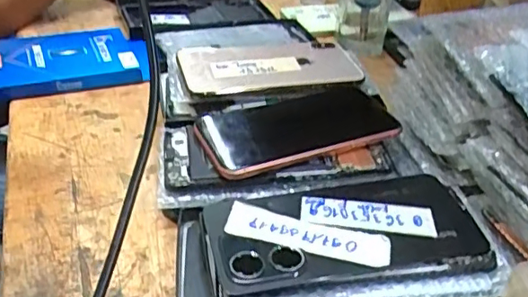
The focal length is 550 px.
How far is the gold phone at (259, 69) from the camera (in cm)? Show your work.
Edge pixels: (180, 72), (357, 64)
Physical span across the view ~ 15.7 cm
Apparent span = sqrt((357 - 180)**2 + (72 - 64)**2) = 177 px
Distance = focal length * physical span / apparent span = 550 * 15.7 / 177 = 48.8 cm
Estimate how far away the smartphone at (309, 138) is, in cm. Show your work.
Edge pixels: (204, 151), (389, 112)
Physical span across the view ~ 14.6 cm
Apparent span = sqrt((389 - 204)**2 + (151 - 112)**2) = 189 px
Distance = focal length * physical span / apparent span = 550 * 14.6 / 189 = 42.5 cm
